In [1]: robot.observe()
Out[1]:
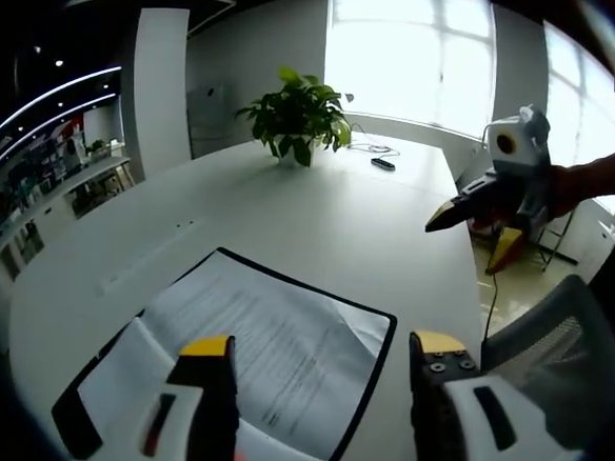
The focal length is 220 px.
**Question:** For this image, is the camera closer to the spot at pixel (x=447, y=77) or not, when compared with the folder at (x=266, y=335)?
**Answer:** No

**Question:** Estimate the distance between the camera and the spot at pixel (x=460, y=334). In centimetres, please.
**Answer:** It's about 22.0 centimetres away.

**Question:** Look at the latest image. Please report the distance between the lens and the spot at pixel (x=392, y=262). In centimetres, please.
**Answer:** The depth is 35.0 centimetres.

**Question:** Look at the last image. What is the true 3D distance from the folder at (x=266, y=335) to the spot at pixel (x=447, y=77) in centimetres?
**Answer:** Around 246.4 centimetres, point to point.

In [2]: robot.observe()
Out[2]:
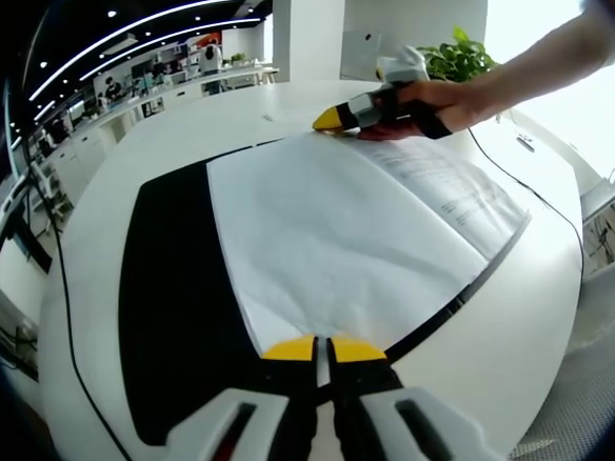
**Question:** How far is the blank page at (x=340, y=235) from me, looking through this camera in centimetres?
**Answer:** It's 17.5 centimetres away.

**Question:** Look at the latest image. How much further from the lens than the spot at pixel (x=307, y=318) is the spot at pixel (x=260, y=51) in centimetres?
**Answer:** The gap is 446.5 centimetres.

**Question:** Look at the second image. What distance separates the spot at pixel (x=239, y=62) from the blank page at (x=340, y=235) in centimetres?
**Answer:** Roughly 495.6 centimetres.

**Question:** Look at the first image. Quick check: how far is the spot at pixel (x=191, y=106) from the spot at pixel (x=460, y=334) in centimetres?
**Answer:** I get 383.6 centimetres.

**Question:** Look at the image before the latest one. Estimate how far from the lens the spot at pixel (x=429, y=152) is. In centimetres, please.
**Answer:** I'd say 122.5 centimetres.

